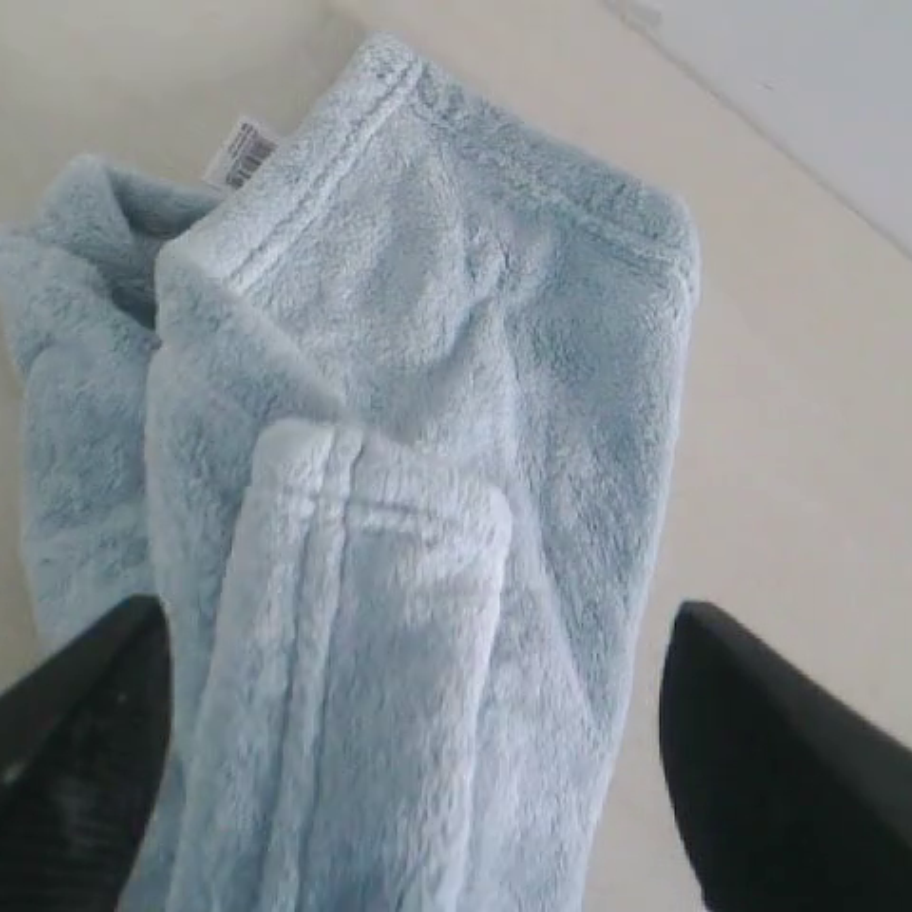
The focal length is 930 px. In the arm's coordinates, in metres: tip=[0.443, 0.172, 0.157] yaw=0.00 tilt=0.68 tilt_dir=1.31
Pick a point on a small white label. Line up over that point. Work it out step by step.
Small white label: at (240, 147)
Spot straight below the gripper: (347, 676)
Offset right in the picture ≈ -0.029 m
Offset up in the picture ≈ 0.174 m
Picture right, in the arm's axes = (cos(yaw), sin(yaw)) = (cos(0.00), sin(0.00)) = (1.000, 0.000)
Picture up, in the arm's axes = (-sin(yaw), cos(yaw)) = (0.000, 1.000)
Move = offset right × picture right + offset up × picture up = -0.029 × (1.000, 0.000) + 0.174 × (0.000, 1.000) = (-0.029, 0.174) m
Goal = tip + move = (0.443, 0.172) + (-0.029, 0.174) = (0.414, 0.346) m
Length of the move = √((-0.029)² + 0.174²) = 0.176 m
Lined up already (within 0.02 m)? 0.176 ≥ 0.02, so no
